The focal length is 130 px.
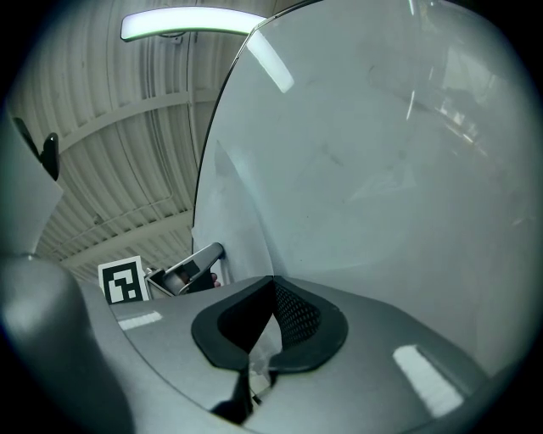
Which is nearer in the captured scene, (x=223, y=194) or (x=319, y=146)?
(x=319, y=146)

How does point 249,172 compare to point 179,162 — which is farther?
point 179,162

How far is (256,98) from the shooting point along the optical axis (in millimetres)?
133

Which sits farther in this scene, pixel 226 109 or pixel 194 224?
pixel 194 224

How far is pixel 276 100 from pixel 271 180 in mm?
89

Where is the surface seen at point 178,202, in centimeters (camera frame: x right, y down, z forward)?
(-131.1, -17.2, 157.4)

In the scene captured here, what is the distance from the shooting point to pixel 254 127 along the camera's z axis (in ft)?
0.451

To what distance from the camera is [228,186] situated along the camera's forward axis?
0.193 m

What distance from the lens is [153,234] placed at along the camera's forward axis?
1570mm

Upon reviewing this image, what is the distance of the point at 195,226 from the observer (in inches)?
16.28

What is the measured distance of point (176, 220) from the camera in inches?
66.48

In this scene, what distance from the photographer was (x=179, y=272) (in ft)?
0.459

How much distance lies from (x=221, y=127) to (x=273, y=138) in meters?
0.169

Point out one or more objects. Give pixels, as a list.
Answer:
- paper (226,225)

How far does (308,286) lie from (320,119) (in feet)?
0.408

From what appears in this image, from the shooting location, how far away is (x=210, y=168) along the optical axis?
0.860 feet

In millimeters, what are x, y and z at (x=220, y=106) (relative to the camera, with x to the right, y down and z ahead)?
(-115, -242, 225)

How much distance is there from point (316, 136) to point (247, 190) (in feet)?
0.321
